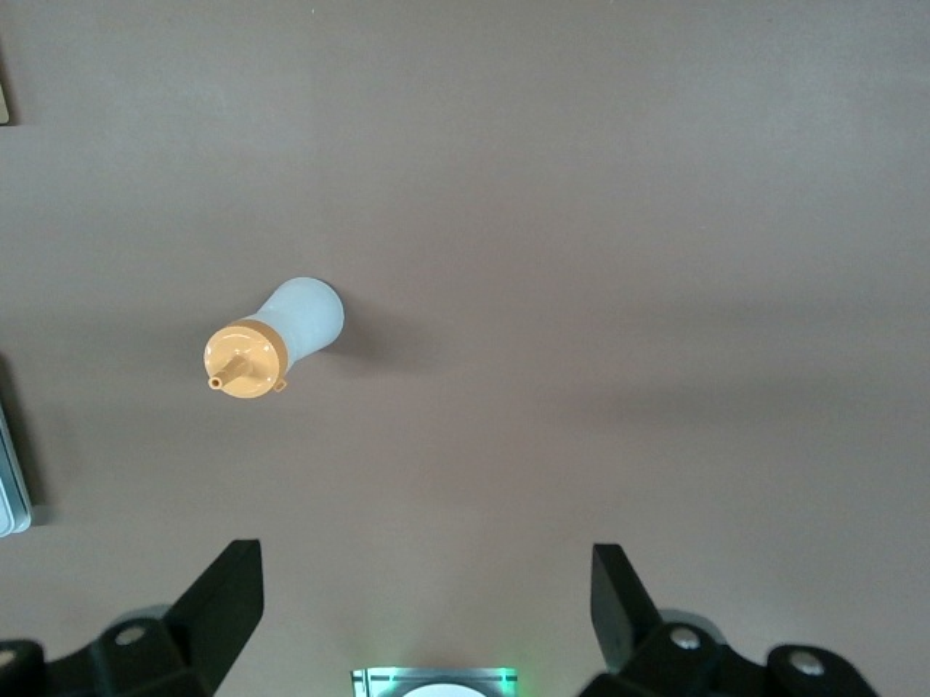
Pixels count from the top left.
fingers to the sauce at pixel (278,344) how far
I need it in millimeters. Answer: approximately 263 mm
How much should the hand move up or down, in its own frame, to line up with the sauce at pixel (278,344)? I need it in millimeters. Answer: up: 38 mm
